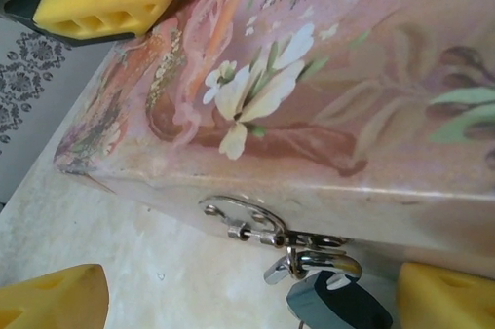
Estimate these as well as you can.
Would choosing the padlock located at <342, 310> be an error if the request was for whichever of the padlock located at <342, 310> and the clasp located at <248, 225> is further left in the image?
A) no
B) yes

B)

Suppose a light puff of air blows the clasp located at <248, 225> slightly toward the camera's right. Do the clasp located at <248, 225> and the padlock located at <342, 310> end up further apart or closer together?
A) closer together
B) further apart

A)

